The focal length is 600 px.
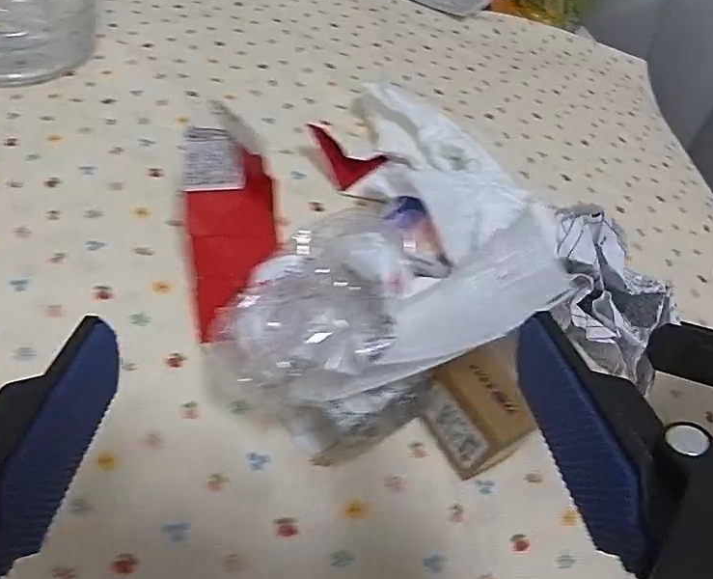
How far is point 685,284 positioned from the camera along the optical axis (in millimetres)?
355

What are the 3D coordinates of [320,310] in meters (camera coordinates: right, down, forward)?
(-0.012, 0.007, 0.206)

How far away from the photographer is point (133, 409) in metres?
0.21

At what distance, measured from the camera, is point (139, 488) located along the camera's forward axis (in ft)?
0.62

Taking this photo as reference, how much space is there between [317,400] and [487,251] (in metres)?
0.08

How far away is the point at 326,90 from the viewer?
40.8cm

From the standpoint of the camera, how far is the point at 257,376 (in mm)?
218

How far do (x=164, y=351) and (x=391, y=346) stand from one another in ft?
0.32

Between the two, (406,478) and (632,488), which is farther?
(406,478)

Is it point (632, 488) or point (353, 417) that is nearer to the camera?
point (632, 488)

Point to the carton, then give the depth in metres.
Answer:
(484,401), 0.217 metres

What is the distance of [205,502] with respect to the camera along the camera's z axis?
195mm

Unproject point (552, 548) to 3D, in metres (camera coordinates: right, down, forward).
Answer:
(0.077, 0.106, 0.212)

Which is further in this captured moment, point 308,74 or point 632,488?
point 308,74

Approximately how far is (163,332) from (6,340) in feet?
0.22

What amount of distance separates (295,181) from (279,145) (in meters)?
0.04

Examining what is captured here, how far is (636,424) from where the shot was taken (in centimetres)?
8.5

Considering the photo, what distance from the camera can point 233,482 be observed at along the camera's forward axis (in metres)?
0.20

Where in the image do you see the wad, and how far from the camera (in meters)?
(615, 290), 0.222 meters

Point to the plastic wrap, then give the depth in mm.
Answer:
(315, 319), 204 mm
